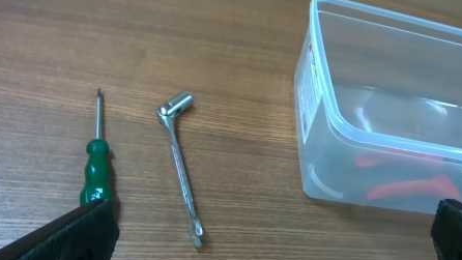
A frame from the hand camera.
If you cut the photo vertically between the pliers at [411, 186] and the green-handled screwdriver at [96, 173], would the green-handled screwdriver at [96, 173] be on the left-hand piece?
yes
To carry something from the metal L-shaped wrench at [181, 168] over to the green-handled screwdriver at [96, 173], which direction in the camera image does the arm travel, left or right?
left
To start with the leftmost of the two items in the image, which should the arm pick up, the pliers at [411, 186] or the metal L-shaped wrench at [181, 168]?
the metal L-shaped wrench
